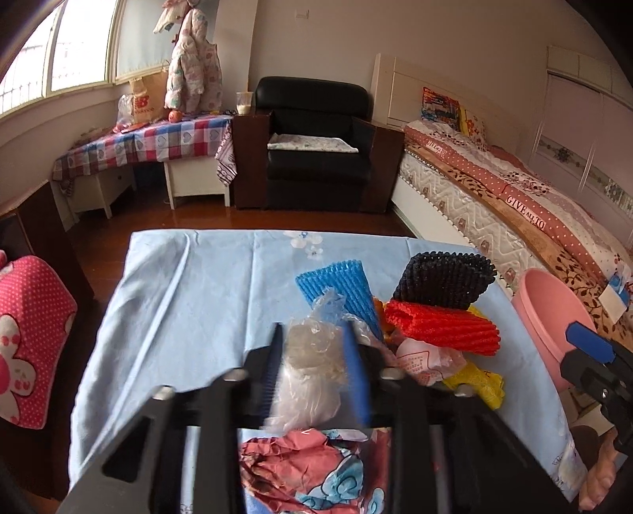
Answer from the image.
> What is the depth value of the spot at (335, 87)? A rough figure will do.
About 138 centimetres
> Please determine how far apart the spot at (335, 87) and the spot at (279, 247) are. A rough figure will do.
About 167 centimetres
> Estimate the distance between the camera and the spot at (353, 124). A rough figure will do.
About 144 centimetres
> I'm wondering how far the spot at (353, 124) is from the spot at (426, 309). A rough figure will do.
About 164 centimetres
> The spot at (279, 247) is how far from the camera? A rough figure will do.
About 30 centimetres
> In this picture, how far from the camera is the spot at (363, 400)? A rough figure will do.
About 7 centimetres
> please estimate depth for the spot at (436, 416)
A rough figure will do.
About 6 centimetres
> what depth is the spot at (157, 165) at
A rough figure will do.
About 145 centimetres
